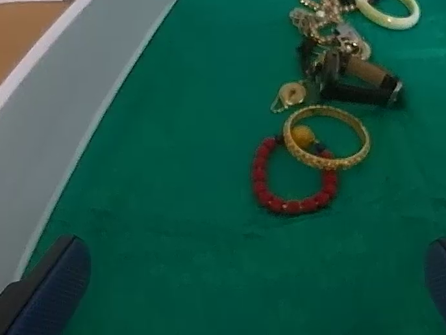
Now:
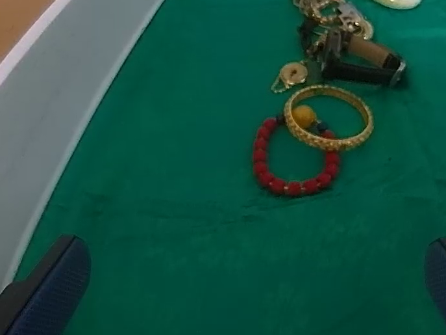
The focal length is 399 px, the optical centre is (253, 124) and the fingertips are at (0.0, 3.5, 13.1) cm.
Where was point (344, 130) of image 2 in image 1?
[342, 150]
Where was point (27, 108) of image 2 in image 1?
[32, 124]
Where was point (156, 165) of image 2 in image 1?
[157, 183]
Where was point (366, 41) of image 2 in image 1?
[364, 61]
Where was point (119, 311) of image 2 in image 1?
[123, 326]
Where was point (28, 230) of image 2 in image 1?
[31, 244]
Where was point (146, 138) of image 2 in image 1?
[148, 155]
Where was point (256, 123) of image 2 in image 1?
[255, 142]
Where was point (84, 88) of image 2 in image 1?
[87, 105]
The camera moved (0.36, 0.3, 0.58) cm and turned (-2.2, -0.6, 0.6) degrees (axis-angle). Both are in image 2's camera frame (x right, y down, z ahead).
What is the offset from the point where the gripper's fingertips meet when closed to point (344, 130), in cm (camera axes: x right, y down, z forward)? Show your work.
Match in image 1: (342, 150)
Lens distortion: small
Without the rotation = (342, 150) rotated by (2.2, 0.6, -0.6) degrees = (346, 134)
Shift in y = 134 - 130 = 4 px, too small to triangulate
Depth by eye: about 29.5 cm
Right of the camera: about 6.9 cm
Down from the camera: about 0.5 cm
Offset = (right, down, depth) - fingertips = (6.9, 0.5, 29.5) - (0.0, 3.5, 13.1) = (6.9, -3.0, 16.4) cm
Between the fingers? no
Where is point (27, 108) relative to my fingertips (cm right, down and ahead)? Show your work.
Match in image 1: (32, 124)
Lens distortion: too large to triangulate
Depth by eye: about 22.7 cm
Right of the camera: about -14.5 cm
Down from the camera: about -1.0 cm
Offset = (right, down, depth) - fingertips = (-14.5, -1.0, 22.7) - (0.0, 3.5, 13.1) = (-14.5, -4.5, 9.6) cm
Between the fingers? no
